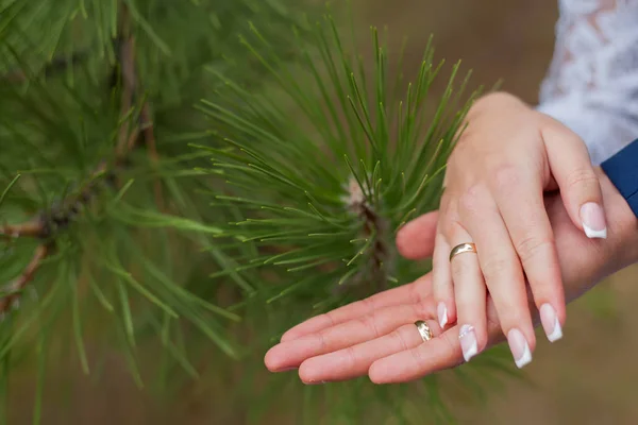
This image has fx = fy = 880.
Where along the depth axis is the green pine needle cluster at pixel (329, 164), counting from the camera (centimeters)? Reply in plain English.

I'd estimate 39.6 centimetres.

